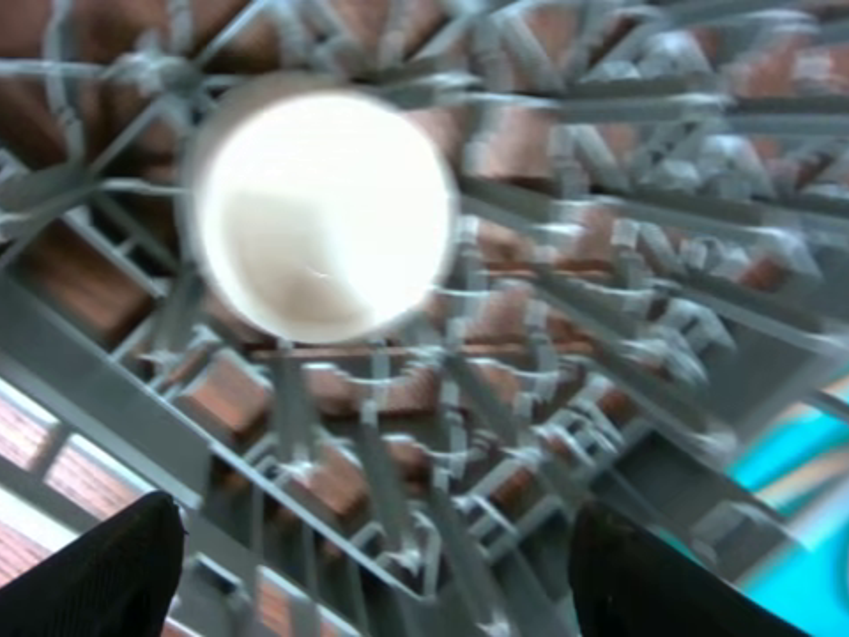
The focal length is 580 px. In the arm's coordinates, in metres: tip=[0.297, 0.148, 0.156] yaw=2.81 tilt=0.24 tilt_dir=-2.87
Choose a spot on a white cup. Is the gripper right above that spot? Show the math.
White cup: pixel (324, 211)
Spot straight below the gripper: (302, 289)
Offset right in the image: about -0.002 m
Offset up in the image: about 0.045 m
Image right, in the arm's axes = (cos(yaw), sin(yaw)) = (cos(2.81), sin(2.81)) = (-0.946, 0.326)
Image up, in the arm's axes = (-sin(yaw), cos(yaw)) = (-0.326, -0.946)
Move = offset right * image right + offset up * image up = -0.002 * (-0.946, 0.326) + 0.045 * (-0.326, -0.946) = (-0.013, -0.043) m
Target = tip + move = (0.297, 0.148) + (-0.013, -0.043) = (0.284, 0.105) m
Distance to move = sqrt((-0.013)^2 + (-0.043)^2) = 0.045 m
Lined up (within 0.02 m)? 0.045 >= 0.02, so no
